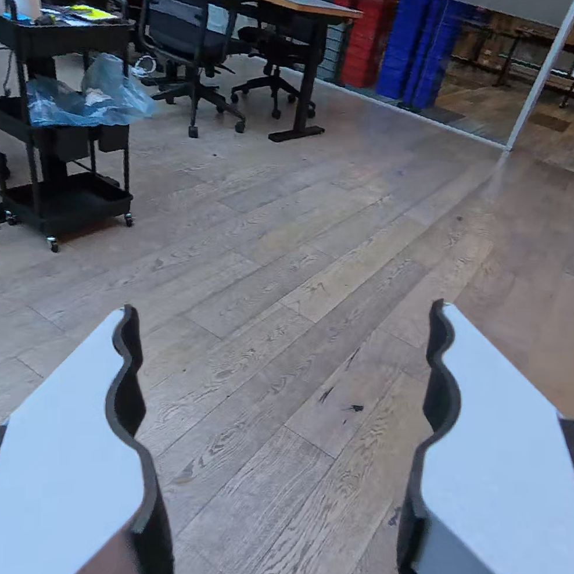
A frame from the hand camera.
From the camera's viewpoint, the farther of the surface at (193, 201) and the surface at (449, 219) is the surface at (449, 219).
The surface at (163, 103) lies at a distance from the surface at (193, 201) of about 149 centimeters.
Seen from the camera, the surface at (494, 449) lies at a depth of 8 centimeters.
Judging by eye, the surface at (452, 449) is 8 centimeters from the camera.
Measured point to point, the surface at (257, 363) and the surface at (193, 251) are 64 centimeters apart.
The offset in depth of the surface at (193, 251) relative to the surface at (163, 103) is -151 centimeters.
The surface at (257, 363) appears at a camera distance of 138 centimeters.
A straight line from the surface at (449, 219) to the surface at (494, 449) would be 274 centimeters long.
